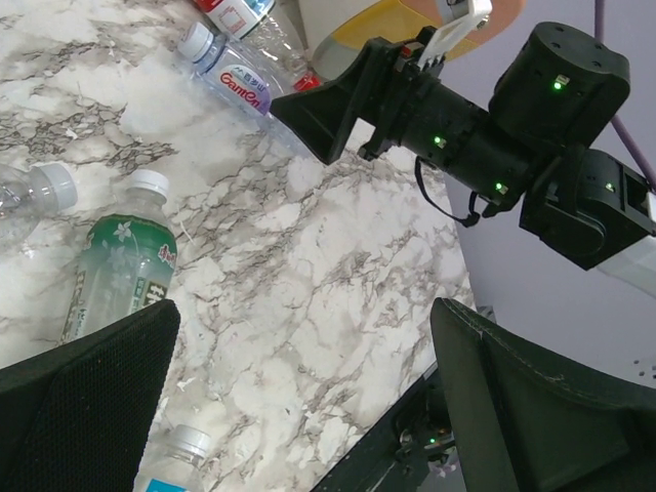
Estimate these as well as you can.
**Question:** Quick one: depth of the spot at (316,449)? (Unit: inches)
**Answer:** 19.3

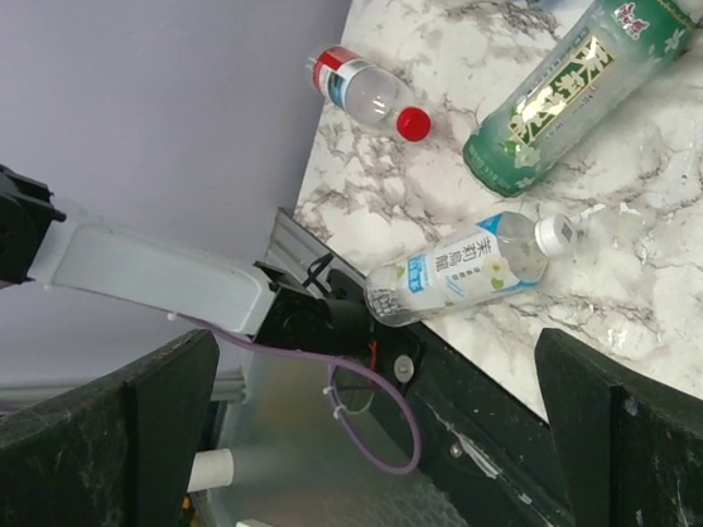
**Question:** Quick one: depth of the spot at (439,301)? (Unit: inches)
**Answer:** 18.3

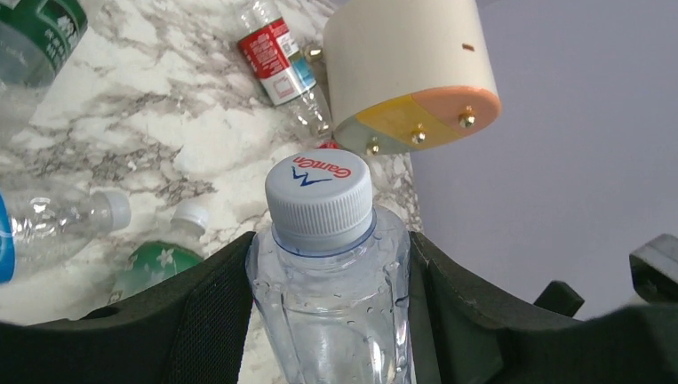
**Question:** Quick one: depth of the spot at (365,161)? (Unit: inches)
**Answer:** 27.9

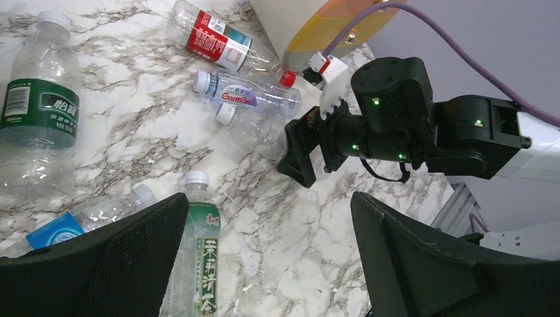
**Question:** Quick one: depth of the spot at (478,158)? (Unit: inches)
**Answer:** 11.1

